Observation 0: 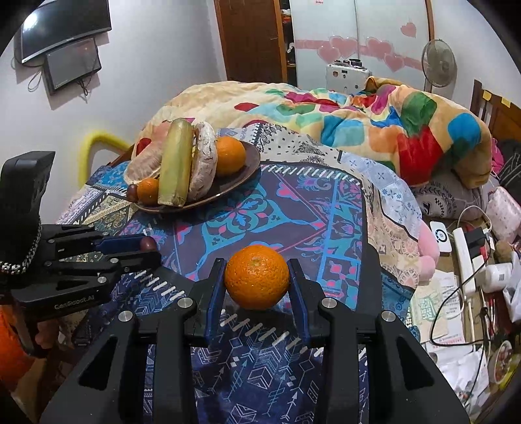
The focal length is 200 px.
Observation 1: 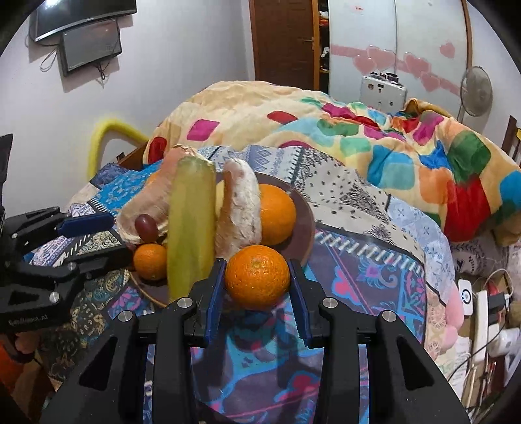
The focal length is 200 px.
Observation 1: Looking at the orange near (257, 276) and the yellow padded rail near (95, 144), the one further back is the yellow padded rail.
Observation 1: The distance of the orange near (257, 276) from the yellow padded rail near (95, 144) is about 131.3 centimeters.
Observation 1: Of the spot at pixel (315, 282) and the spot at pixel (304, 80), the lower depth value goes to the spot at pixel (315, 282).
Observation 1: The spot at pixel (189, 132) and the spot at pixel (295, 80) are 216.6 centimeters apart.
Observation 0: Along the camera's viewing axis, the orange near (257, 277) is 9.8 centimeters out.
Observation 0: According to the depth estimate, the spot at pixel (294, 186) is 24.2 centimeters from the camera.
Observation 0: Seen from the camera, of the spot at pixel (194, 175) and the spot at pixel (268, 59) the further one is the spot at pixel (268, 59).
